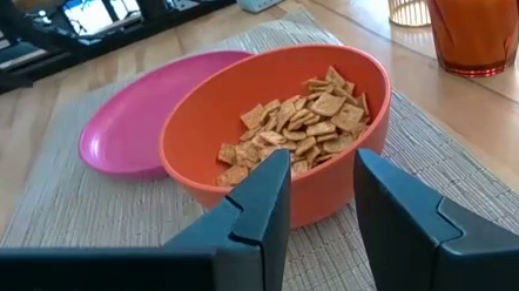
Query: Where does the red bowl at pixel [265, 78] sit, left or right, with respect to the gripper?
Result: left
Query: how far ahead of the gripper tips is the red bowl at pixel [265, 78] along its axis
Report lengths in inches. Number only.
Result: 8.1
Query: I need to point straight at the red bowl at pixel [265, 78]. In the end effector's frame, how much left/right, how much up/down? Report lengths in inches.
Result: 1.3 to the left, 1.3 down
